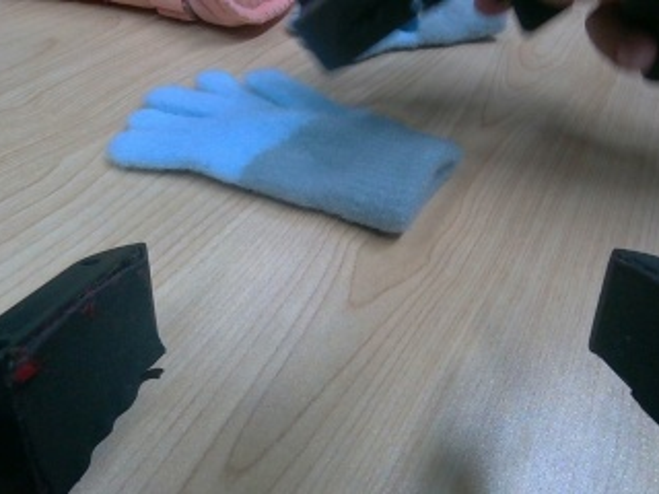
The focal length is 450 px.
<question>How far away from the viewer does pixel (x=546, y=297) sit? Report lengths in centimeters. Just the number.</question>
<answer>15.2</answer>
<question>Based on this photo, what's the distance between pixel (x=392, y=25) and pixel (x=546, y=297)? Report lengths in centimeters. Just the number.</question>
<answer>10.7</answer>
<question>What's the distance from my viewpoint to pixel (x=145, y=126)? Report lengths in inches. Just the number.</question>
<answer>7.4</answer>
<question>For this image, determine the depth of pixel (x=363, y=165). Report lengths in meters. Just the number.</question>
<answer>0.167</answer>
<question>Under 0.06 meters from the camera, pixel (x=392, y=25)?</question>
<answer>no</answer>
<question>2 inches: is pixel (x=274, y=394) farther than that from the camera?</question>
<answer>yes</answer>
